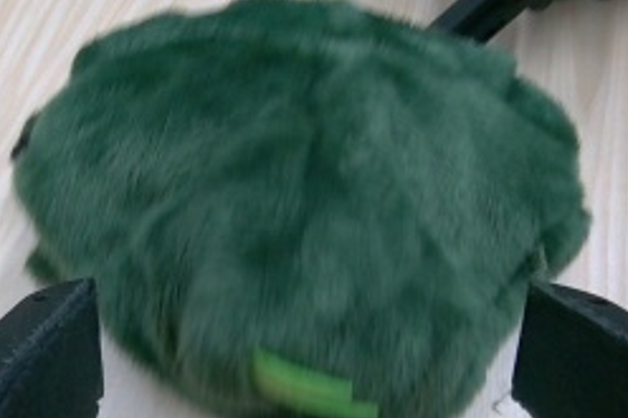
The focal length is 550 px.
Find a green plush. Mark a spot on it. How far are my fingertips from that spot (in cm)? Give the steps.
Where the fingertips would meet: pixel (307, 312), depth ≈ 11.4 cm
Green plush: pixel (295, 163), depth ≈ 15.0 cm
Ahead = object depth - fingertip depth = 15.0 - 11.4 = 3.6 cm
Right of the fingertips ≈ 0.0 cm
Down from the fingertips ≈ -3.8 cm
Straight-line distance = √(ahead² + right² + down²) = √(3.6² + 0.0² + (-3.8)²) = 5.2 cm
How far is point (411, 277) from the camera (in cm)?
14.4
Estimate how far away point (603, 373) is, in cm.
7.9
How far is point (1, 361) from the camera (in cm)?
7.0
